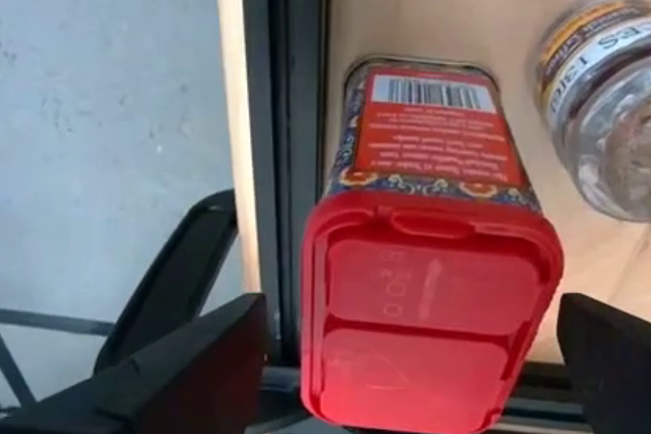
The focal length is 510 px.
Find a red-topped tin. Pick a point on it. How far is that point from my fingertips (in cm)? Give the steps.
Where the fingertips would meet: at (420, 316), depth ≈ 11.0 cm
Red-topped tin: at (428, 256), depth ≈ 8.3 cm
Ahead = object depth - fingertip depth = 8.3 - 11.0 = -2.7 cm
Right of the fingertips ≈ -0.1 cm
Down from the fingertips ≈ -1.4 cm
Total distance = √(ahead² + right² + down²) = √((-2.7)² + (-0.1)² + (-1.4)²) = 3.0 cm
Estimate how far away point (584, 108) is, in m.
0.103
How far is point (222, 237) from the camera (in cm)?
27.6
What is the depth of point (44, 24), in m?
1.021
